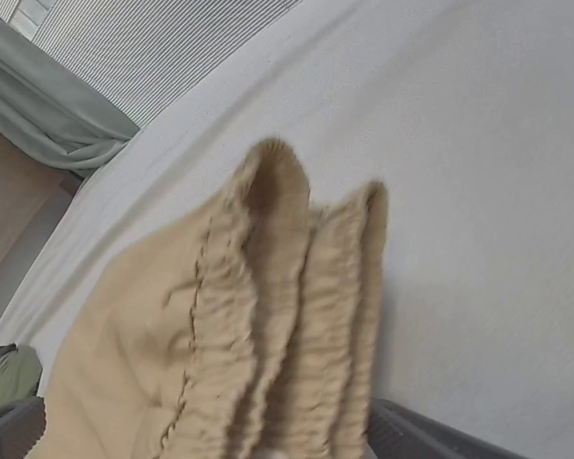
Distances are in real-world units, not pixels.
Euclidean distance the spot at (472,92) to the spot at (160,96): 1.090 m
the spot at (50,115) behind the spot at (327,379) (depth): 0.814 m
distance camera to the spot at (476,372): 0.104 m
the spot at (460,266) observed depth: 0.132 m
